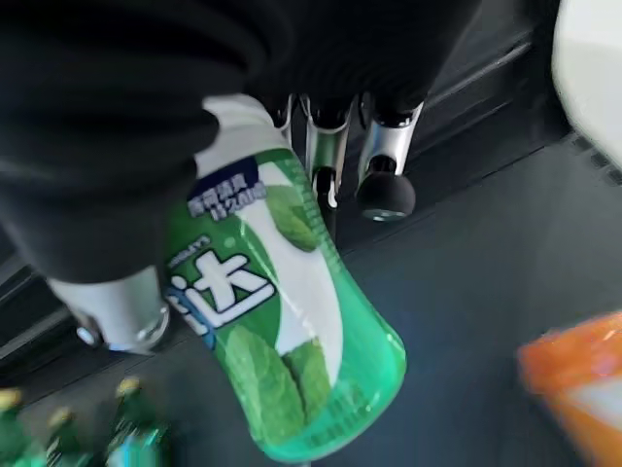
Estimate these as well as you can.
What distance is there between the surface at x=283, y=133 and the surface at x=108, y=251? Use m. Around 0.097 m.
Camera-wise, the surface at x=31, y=140 or the surface at x=283, y=133, which is closer? The surface at x=31, y=140.
how far is the surface at x=31, y=140 from the surface at x=319, y=337 in real life
Use m. Around 0.069 m.
The surface at x=319, y=392 to the surface at x=341, y=271, how far? Use m. Around 0.032 m.
Is the surface at x=319, y=392 more than 0.032 m from where the picture was taken? Yes.
